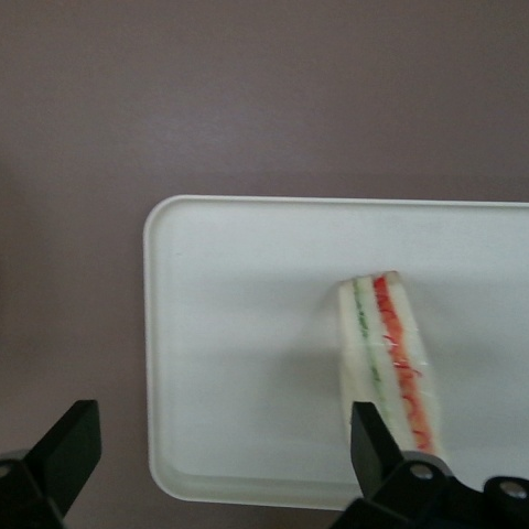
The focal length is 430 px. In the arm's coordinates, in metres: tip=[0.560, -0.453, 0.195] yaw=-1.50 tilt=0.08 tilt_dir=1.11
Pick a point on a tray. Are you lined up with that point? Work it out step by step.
Tray: pixel (236, 309)
Going straight down, the gripper lands at: (261, 304)
Error right in the image ≈ -0.021 m
Error up in the image ≈ -0.004 m
Image right, in the arm's axes = (cos(yaw), sin(yaw)) = (cos(-1.50), sin(-1.50)) = (0.071, -0.997)
Image up, in the arm's axes = (-sin(yaw), cos(yaw)) = (0.997, 0.071)
Move = error right × image right + error up × image up = -0.021 × (0.071, -0.997) + (-0.004) × (0.997, 0.071) = (-0.005, 0.021) m
New position = tip + move = (0.560, -0.453) + (-0.005, 0.021) = (0.555, -0.432) m
Distance to move = √((-0.005)² + 0.021²) = 0.022 m
Lined up (within 0.02 m)? 0.022 ≥ 0.02, so no
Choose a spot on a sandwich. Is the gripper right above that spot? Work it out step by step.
Sandwich: pixel (390, 364)
Going straight down, the gripper lands at: (261, 304)
Error right in the image ≈ 0.093 m
Error up in the image ≈ -0.031 m
Image right, in the arm's axes = (cos(yaw), sin(yaw)) = (cos(-1.50), sin(-1.50)) = (0.071, -0.997)
Image up, in the arm's axes = (-sin(yaw), cos(yaw)) = (0.997, 0.071)
Move = error right × image right + error up × image up = 0.093 × (0.071, -0.997) + (-0.031) × (0.997, 0.071) = (-0.024, -0.095) m
New position = tip + move = (0.560, -0.453) + (-0.024, -0.095) = (0.536, -0.548) m
Distance to move = √((-0.024)² + (-0.095)²) = 0.098 m
Lined up (within 0.02 m)? 0.098 ≥ 0.02, so no
